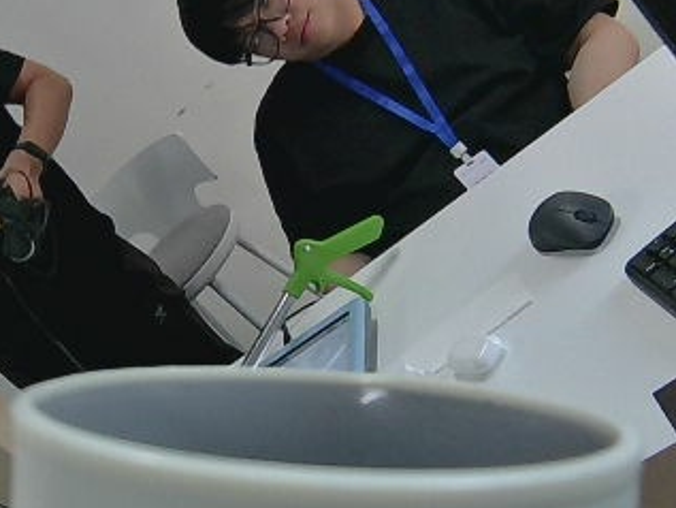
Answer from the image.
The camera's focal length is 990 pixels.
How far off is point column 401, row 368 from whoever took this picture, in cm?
112.8 centimetres

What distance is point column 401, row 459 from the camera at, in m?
0.170 metres

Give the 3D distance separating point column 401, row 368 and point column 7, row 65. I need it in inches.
39.5 inches

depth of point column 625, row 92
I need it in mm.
1221 millimetres

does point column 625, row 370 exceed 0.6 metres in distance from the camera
yes

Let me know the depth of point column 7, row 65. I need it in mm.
1717 millimetres

